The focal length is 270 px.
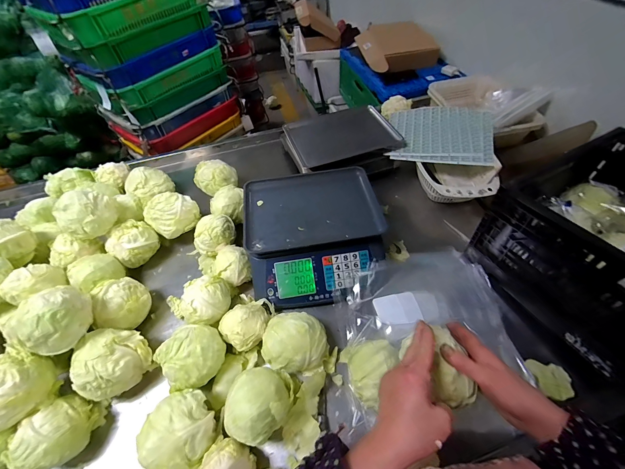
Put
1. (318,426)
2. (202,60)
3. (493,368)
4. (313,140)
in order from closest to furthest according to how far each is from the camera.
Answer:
(493,368) < (318,426) < (313,140) < (202,60)

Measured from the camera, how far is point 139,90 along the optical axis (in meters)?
1.105

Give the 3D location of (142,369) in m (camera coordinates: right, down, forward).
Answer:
(-0.350, 0.278, 0.553)

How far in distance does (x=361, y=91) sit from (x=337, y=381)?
126.5 cm

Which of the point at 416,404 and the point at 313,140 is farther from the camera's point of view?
the point at 313,140

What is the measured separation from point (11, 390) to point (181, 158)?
0.798 meters

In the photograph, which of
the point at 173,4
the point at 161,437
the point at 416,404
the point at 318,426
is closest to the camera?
the point at 416,404

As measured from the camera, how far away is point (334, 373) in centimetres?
56.5

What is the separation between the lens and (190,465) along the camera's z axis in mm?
425

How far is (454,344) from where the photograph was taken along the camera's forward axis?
1.252ft

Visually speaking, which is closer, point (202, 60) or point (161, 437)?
point (161, 437)

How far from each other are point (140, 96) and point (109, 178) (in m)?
0.479

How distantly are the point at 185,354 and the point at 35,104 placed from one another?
5.909 feet

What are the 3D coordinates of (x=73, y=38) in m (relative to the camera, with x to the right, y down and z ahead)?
(-0.787, -0.646, 0.886)

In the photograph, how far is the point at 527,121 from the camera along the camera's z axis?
91.6cm

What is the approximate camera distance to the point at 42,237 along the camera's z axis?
69.5 centimetres

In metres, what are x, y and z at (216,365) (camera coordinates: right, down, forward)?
(-0.188, 0.256, 0.527)

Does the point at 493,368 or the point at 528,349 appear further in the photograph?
the point at 528,349

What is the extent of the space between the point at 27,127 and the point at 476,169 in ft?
7.649

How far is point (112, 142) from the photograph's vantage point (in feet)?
6.039

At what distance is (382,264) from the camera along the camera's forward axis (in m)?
0.647

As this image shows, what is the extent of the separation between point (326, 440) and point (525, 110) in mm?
1136

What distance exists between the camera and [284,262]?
631 mm
